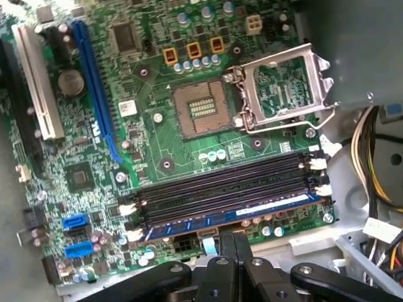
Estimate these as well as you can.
**Question:** need distance the motherboard seen at 155,122 to the point at 261,42
I need it in inches.
**Answer:** 4.1 inches

**Question:** How far away from the viewer does the ram seen at 227,211 sit (inches)?
**Answer:** 8.7 inches

**Question:** In this picture, how far from the camera is the motherboard seen at 155,122 (inches)?
**Answer:** 9.0 inches

**Question:** The point at 315,212 nearer to the lens than the point at 384,6?
**Answer:** no

